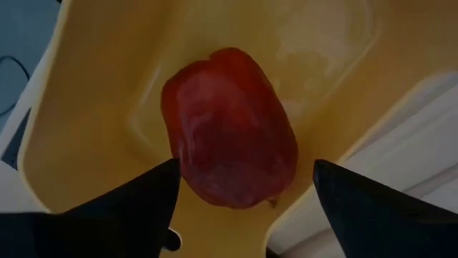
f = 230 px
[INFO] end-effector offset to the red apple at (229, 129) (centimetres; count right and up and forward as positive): [-1.1, +2.2, -0.2]
